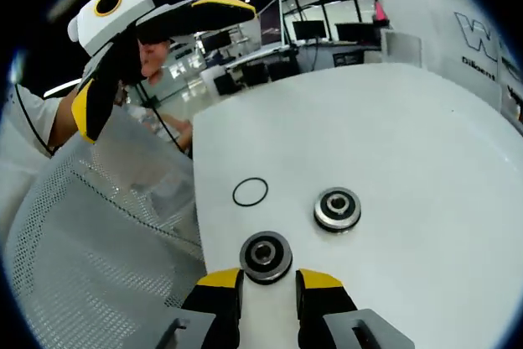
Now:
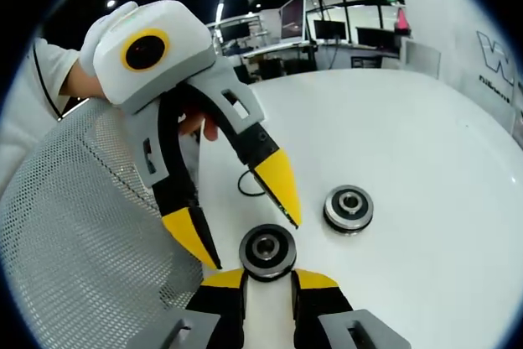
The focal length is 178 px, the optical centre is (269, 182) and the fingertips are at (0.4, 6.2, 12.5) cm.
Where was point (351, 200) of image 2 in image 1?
[338, 201]
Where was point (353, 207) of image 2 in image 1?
[340, 208]
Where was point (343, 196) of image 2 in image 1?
[330, 199]
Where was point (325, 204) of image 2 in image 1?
[315, 207]
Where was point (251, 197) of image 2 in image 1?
[245, 207]
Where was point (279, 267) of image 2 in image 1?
[277, 270]
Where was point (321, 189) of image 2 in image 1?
[310, 192]
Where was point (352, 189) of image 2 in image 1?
[339, 190]
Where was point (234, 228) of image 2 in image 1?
[232, 238]
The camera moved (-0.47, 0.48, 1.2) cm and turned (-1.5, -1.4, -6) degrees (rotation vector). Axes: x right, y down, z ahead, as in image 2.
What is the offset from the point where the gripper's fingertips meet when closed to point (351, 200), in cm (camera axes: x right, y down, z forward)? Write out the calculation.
Same point in image 1: (338, 201)
Lens distortion: too large to triangulate
Depth ≈ 13.3 cm
Right of the camera ≈ 6.7 cm
Down from the camera ≈ 1.4 cm
From the fingertips = (right, down, depth) - fingertips = (6.7, 1.4, 13.3) - (0.4, 6.2, 12.5) = (6.3, -4.8, 0.8) cm
Would the fingertips close on that exact spot? no
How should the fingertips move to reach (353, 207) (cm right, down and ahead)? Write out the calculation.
Same point in image 1: (340, 208)
Lens distortion: too large to triangulate
Depth ≈ 13.1 cm
Right of the camera ≈ 6.7 cm
Down from the camera ≈ 2.0 cm
From the fingertips = (right, down, depth) - fingertips = (6.7, 2.0, 13.1) - (0.4, 6.2, 12.5) = (6.3, -4.2, 0.6) cm
Would the fingertips close on that exact spot? no
